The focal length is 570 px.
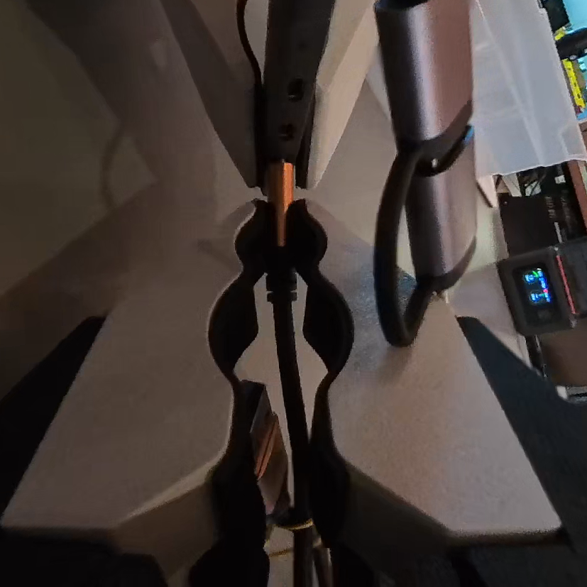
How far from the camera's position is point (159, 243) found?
159mm

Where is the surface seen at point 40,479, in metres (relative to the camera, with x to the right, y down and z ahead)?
(-0.031, 0.022, 0.071)

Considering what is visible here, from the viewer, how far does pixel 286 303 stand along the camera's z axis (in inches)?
5.30

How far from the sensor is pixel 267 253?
0.130m

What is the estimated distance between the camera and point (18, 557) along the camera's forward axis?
0.063 metres

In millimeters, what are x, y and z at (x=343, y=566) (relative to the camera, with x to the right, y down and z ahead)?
(14, 76, 167)

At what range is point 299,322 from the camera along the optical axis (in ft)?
0.695

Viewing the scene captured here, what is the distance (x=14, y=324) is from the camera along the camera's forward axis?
0.117m

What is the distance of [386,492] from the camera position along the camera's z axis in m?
0.070

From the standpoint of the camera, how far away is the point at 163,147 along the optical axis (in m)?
0.170

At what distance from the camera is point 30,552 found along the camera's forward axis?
6.4cm
